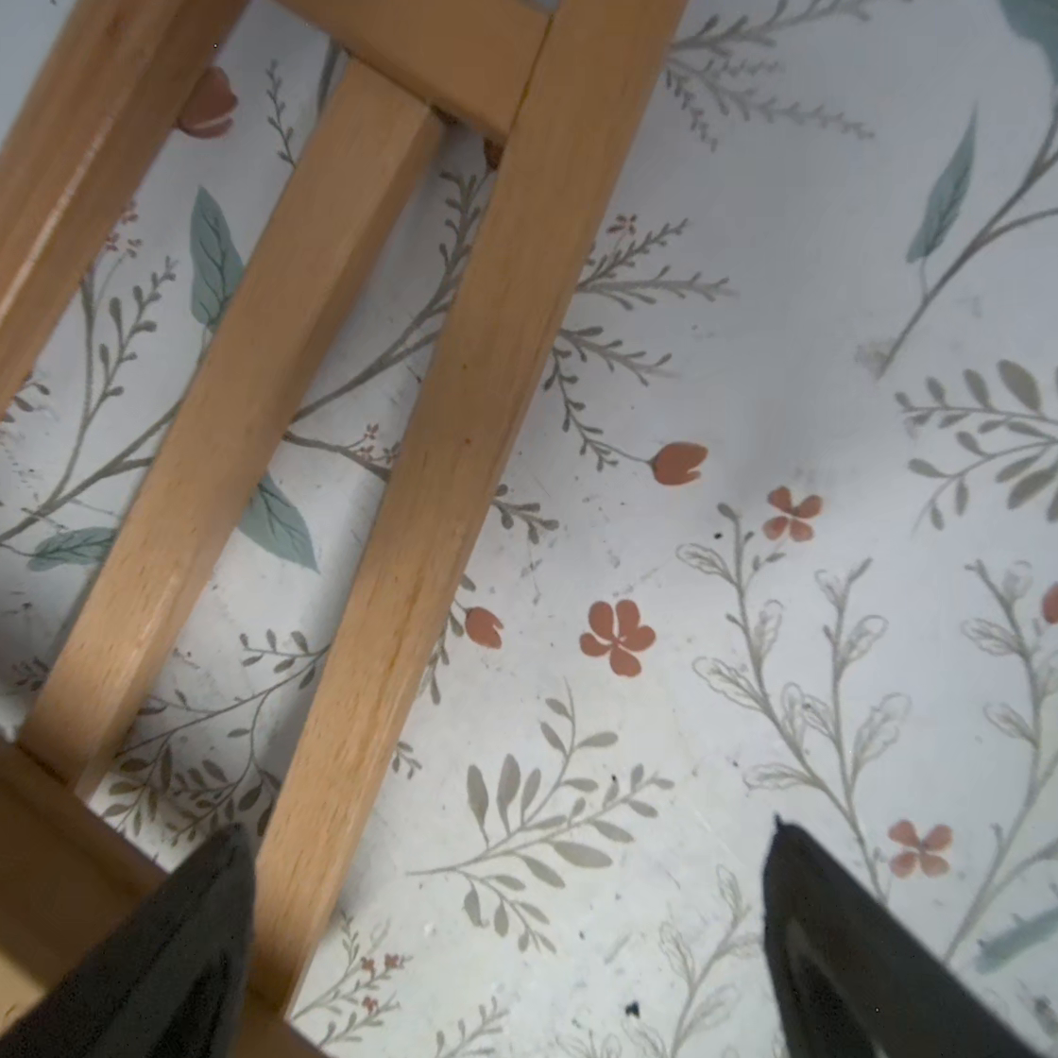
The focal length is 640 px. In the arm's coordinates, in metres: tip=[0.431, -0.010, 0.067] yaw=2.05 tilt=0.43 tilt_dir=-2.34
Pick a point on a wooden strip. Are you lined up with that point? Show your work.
Wooden strip: pixel (616, 33)
Spot straight below the gripper: (554, 715)
Error right in the picture ≈ 0.012 m
Error up in the picture ≈ 0.127 m
Picture right, in the arm's axes = (cos(yaw), sin(yaw)) = (cos(2.05), sin(2.05)) = (-0.461, 0.887)
Picture up, in the arm's axes = (-sin(yaw), cos(yaw)) = (-0.887, -0.461)
Move = error right × picture right + error up × picture up = 0.012 × (-0.461, 0.887) + 0.127 × (-0.887, -0.461) = (-0.118, -0.048) m
New position = tip + move = (0.431, -0.010) + (-0.118, -0.048) = (0.313, -0.058) m
Length of the move = √((-0.118)² + (-0.048)²) = 0.127 m
Lined up (within 0.02 m)? 0.127 ≥ 0.02, so no
